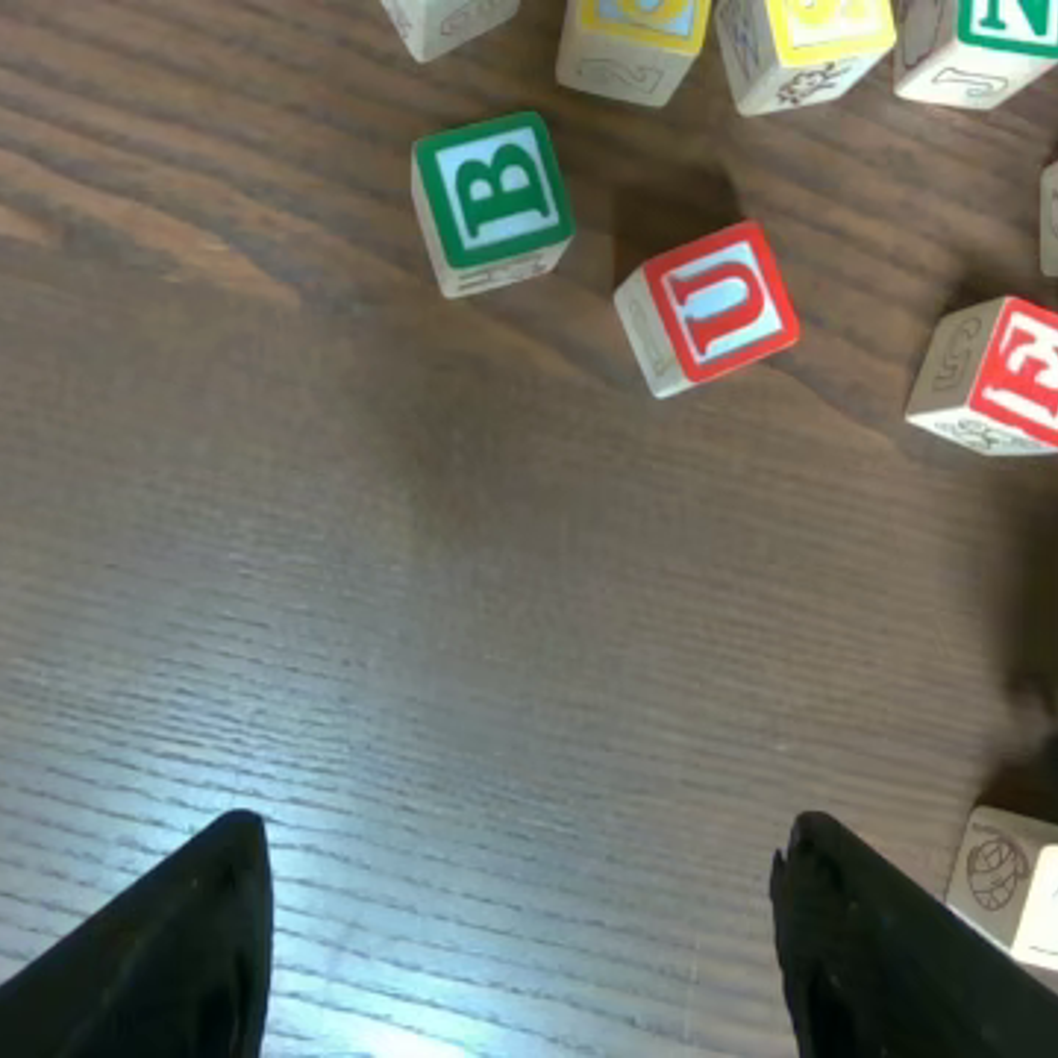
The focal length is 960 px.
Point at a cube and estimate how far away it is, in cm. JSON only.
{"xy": [489, 180], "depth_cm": 21.2}
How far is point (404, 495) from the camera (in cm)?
24.1
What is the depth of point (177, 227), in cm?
23.3
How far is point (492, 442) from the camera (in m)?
0.244
